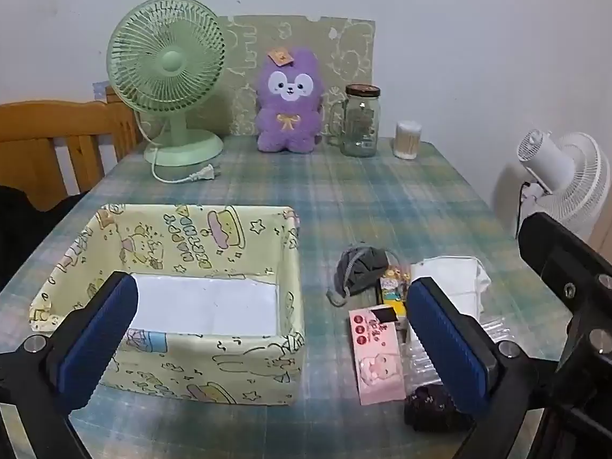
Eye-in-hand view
the white fan at [543, 158] camera depth - 22 inches
width (the purple plush) - 5 inches
the yellow cartoon-print fabric box at [253, 242]–the green desk fan at [166, 47] distance - 15 inches
farther target (the purple plush, the green desk fan at [166, 47]) - The purple plush
the yellow cartoon-print fabric box distance to camera - 13 inches
